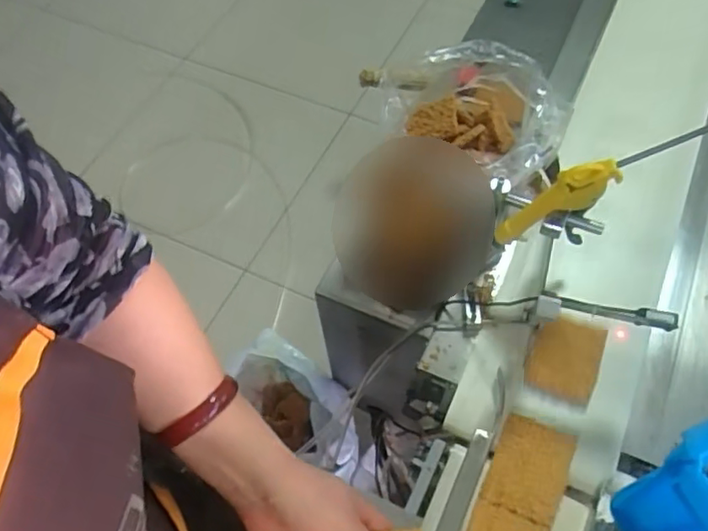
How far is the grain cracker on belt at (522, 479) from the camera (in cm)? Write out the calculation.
Opposite edges: (531, 418), (489, 530)
True size ≈ 11.4 cm
Apparent size = √((531 − 489)² + (530 − 418)²) = 120 px
Focal length ≈ 610 px
Depth = focal length × true size ÷ apparent size = 610 × 11.4 ÷ 120 = 58.0 cm
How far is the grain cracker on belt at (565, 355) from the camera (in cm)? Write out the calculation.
Opposite edges: (575, 319), (552, 397)
True size ≈ 8.6 cm
Apparent size = √((575 − 552)² + (397 − 319)²) = 81 px
Depth = focal length × true size ÷ apparent size = 610 × 8.6 ÷ 81 = 64.8 cm
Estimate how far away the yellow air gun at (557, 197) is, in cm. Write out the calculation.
Opposite edges: (495, 229), (622, 172)
True size ≈ 13.5 cm
Apparent size = √((622 − 495)² + (229 − 172)²) = 139 px
Depth = focal length × true size ÷ apparent size = 610 × 13.5 ÷ 139 = 59.2 cm
